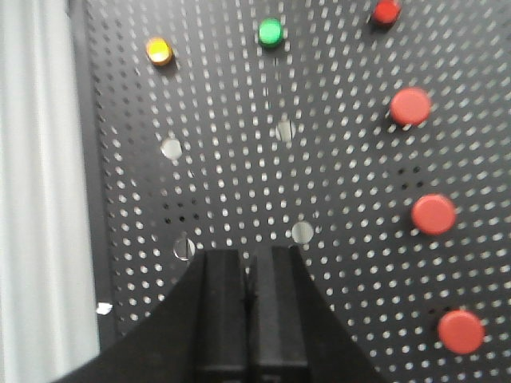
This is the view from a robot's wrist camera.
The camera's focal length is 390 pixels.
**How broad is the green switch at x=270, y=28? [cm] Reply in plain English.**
Around 2.6 cm, I'd say.

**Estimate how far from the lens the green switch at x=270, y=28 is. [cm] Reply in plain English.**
Its depth is about 42.0 cm.

